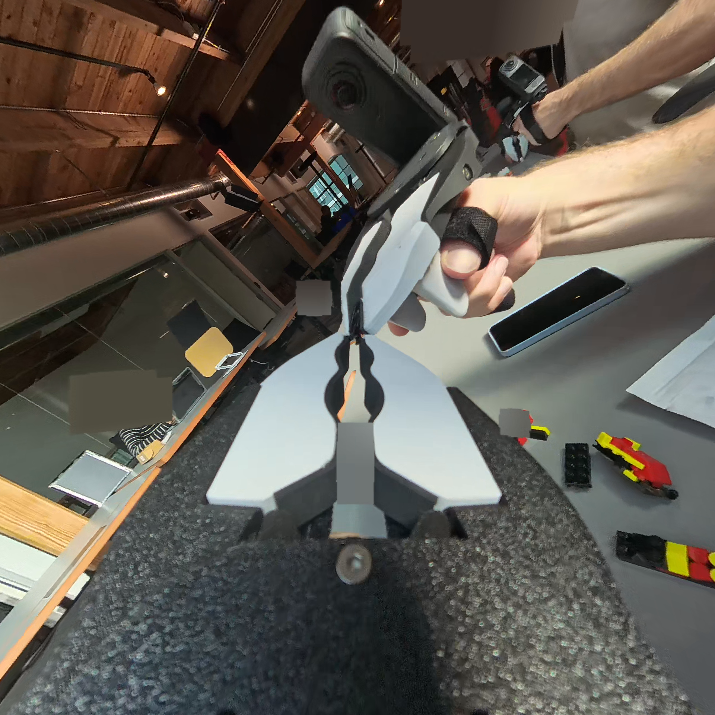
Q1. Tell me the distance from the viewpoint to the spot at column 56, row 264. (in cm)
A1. Roughly 354 cm.

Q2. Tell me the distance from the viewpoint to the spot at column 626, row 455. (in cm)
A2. Roughly 21 cm.

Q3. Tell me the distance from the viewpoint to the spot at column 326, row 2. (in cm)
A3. Roughly 358 cm.

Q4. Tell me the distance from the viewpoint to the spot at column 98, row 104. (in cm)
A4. Roughly 320 cm.

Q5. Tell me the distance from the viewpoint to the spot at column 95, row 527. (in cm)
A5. Roughly 141 cm.

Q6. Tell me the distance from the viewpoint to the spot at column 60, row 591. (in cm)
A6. Roughly 105 cm.

